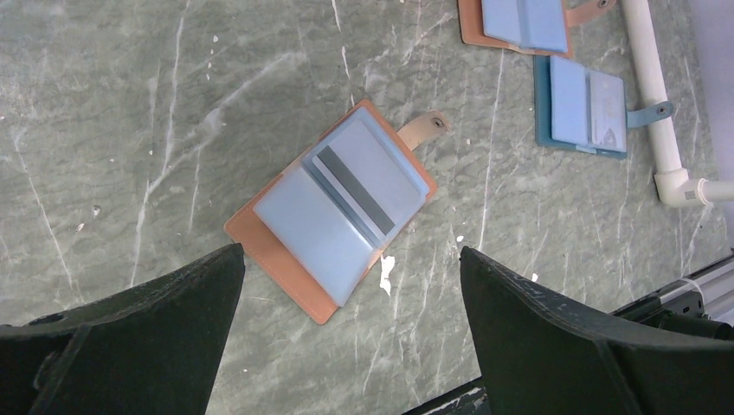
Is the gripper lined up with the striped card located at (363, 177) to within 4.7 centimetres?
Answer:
no
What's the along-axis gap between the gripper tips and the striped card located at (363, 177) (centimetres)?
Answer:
12.9 centimetres
